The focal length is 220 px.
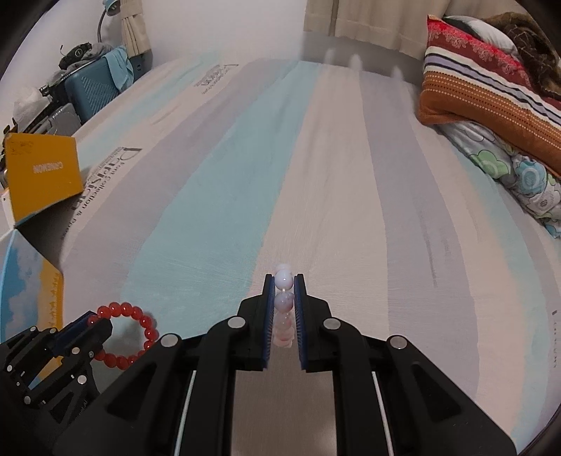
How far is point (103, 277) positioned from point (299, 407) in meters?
0.269

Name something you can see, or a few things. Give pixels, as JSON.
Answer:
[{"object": "pale pink bead bracelet", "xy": [283, 302]}, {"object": "teal suitcase", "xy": [95, 84]}]

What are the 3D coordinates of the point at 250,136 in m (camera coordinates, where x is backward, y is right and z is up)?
(-0.390, -0.070, 0.179)

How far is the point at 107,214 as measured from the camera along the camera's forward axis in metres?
0.259

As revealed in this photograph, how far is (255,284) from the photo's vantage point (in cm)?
21.6

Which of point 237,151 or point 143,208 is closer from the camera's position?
point 143,208

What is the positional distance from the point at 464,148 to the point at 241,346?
2.446 feet

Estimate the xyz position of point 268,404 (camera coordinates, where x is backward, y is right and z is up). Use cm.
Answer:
(-14.3, -1.6, -15.4)

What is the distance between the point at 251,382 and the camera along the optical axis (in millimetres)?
155

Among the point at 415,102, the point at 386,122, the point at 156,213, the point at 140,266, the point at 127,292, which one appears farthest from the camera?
the point at 415,102

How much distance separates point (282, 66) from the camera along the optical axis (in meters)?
0.675

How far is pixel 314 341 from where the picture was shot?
0.069 m

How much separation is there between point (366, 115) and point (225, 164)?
1.306 ft

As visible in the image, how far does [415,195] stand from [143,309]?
426mm

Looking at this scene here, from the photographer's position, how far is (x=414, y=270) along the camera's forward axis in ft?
0.768

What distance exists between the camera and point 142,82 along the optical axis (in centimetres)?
61.7

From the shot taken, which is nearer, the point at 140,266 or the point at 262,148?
the point at 140,266

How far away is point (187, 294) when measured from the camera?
0.204m
